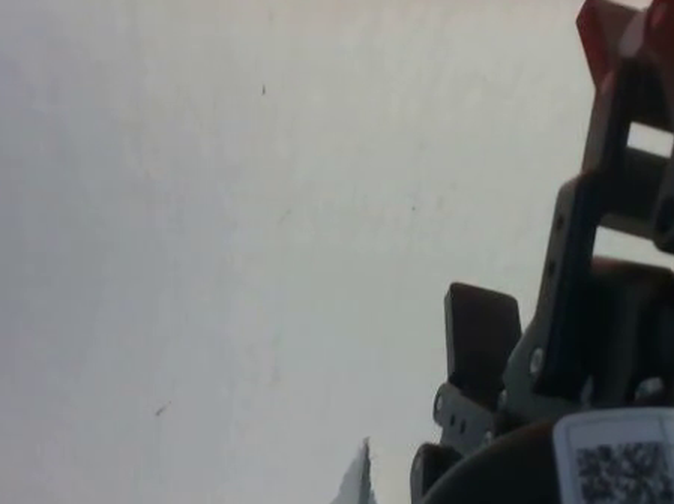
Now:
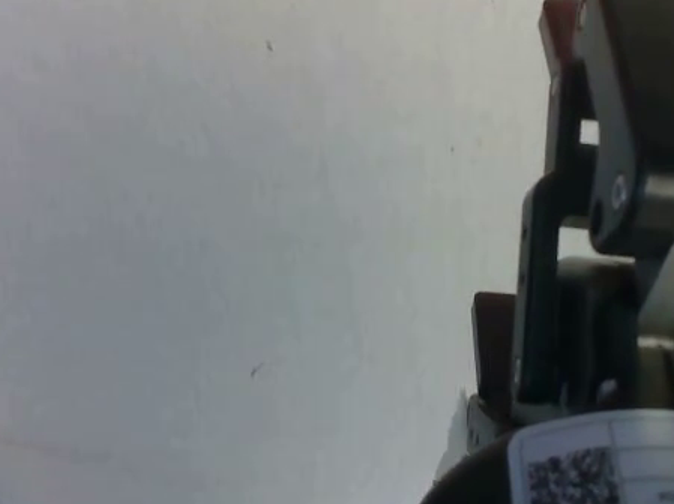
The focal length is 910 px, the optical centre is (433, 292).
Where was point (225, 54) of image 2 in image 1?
[218, 90]
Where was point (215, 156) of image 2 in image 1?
[180, 189]
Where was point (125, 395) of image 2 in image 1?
[11, 427]
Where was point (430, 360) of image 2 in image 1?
[342, 406]
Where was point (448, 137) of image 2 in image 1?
[413, 196]
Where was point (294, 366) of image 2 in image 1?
[206, 406]
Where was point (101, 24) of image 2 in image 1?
[94, 41]
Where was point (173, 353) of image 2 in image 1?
[78, 385]
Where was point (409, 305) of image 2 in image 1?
[336, 351]
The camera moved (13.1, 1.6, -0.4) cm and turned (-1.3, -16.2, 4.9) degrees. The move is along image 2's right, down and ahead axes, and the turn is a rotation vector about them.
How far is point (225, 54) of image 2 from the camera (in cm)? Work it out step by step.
Match in image 1: (218, 90)
Lens distortion: small
Corrected for the turn = (218, 90) rotated by (1.3, 16.2, -4.9) degrees = (462, 82)
Parallax in x = 462 - 225 = 237 px
Pixels from centre = 462 - 433 = 29 px
Depth = (focal length * move right - pixels from centre * move ahead) / parallax = (910 * 13.1 - 29 * (-0.4)) / 237 = (11921 - (-11.6)) / 237 = 11932.6 / 237 = 50.3 cm
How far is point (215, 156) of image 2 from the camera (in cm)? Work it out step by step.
Match in image 1: (180, 189)
Lens distortion: small
Corrected for the turn = (180, 189) rotated by (1.3, 16.2, -4.9) degrees = (435, 183)
Parallax in x = 435 - 215 = 220 px
Pixels from centre = 435 - 433 = 2 px
Depth = (focal length * move right - pixels from centre * move ahead) / parallax = (910 * 13.1 - 2 * (-0.4)) / 220 = (11921 - (-0.8)) / 220 = 11921.8 / 220 = 54.2 cm
